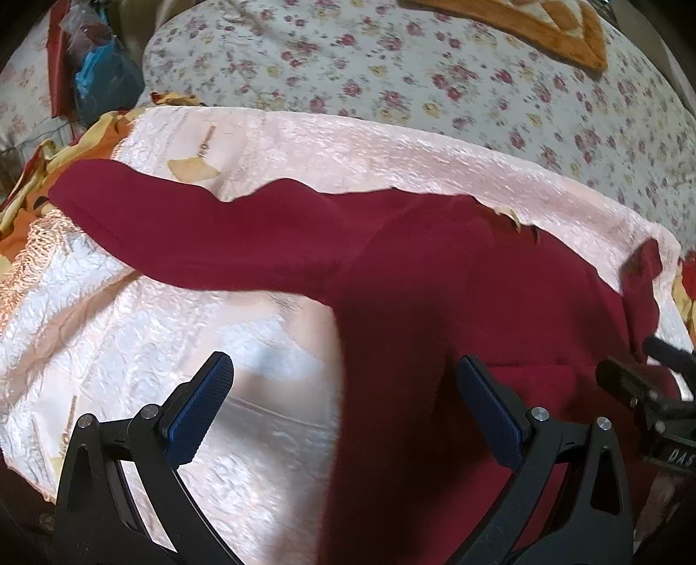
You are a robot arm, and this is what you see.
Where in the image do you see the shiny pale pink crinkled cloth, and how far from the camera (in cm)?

(174, 339), 18.1 cm

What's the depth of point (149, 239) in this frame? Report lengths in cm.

20.5

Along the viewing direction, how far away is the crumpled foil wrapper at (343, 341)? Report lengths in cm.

Crumpled foil wrapper not found

